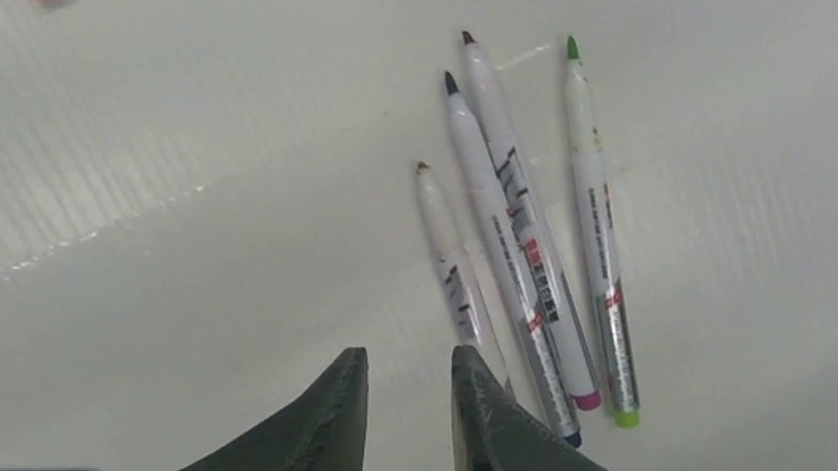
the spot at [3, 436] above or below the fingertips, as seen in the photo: Below.
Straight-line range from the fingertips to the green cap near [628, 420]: 4.2 inches.
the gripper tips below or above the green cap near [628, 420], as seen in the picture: Above.
